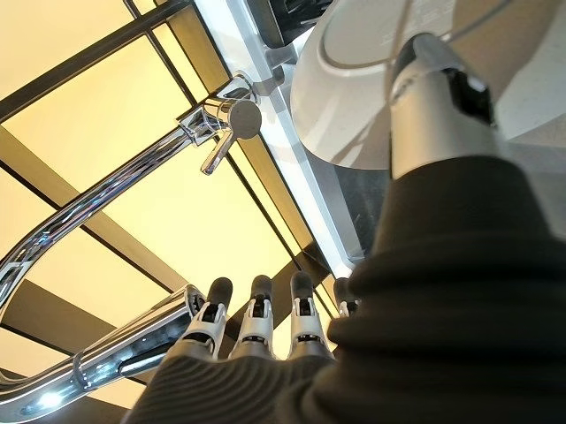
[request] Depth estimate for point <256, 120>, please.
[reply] Somewhere near 0.289 meters.
